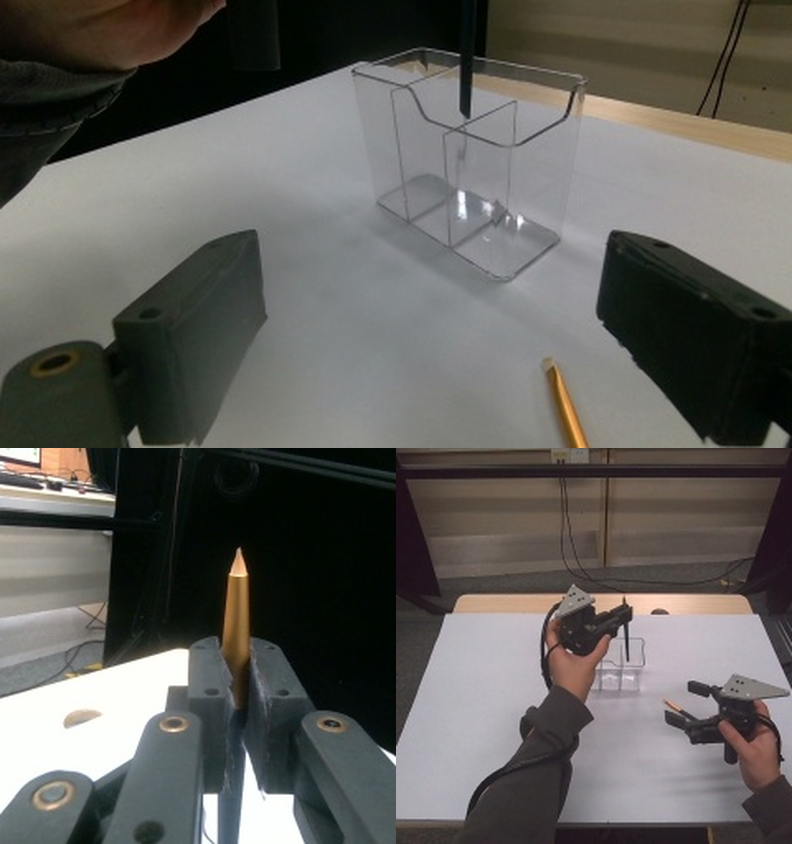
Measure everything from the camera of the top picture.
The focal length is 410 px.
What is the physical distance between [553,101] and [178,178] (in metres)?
0.341

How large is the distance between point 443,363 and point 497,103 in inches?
6.09

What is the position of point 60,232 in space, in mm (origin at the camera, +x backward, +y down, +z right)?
(-334, 7, -278)

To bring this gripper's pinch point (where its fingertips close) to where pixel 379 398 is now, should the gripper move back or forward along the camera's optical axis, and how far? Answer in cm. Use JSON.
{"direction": "forward", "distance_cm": 7.0}

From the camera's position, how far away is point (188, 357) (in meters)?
0.063

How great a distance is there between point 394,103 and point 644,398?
18.6 cm

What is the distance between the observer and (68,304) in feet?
0.850

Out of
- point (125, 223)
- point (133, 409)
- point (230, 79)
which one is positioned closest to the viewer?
point (133, 409)

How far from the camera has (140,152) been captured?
1.498 ft

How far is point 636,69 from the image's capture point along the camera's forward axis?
131.4 cm

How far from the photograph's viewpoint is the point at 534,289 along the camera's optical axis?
0.223 metres

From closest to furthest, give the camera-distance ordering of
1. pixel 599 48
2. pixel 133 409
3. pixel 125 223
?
pixel 133 409
pixel 125 223
pixel 599 48

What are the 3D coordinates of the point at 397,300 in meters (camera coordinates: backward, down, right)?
(-0.229, 0.044, 0.001)

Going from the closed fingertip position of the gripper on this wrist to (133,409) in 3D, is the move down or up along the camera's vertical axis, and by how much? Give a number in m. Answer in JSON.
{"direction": "down", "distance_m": 0.022}

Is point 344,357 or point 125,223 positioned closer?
point 344,357

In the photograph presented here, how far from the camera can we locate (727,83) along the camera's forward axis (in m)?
1.160

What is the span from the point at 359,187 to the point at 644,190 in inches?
8.32

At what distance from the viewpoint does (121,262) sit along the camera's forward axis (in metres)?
0.290

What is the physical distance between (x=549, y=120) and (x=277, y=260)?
18.9 cm

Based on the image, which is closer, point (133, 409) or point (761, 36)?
point (133, 409)

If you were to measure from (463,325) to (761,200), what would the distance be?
218 millimetres

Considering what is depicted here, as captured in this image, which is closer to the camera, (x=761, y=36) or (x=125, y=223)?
(x=125, y=223)

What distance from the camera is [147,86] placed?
757mm

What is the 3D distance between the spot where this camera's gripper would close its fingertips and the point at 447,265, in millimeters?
138

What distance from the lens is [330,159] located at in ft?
1.253

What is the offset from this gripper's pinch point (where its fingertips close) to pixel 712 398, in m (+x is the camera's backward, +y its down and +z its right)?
(0.047, 0.022, 0.043)

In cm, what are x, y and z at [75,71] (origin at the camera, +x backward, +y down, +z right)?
(-17.5, -6.6, -13.9)
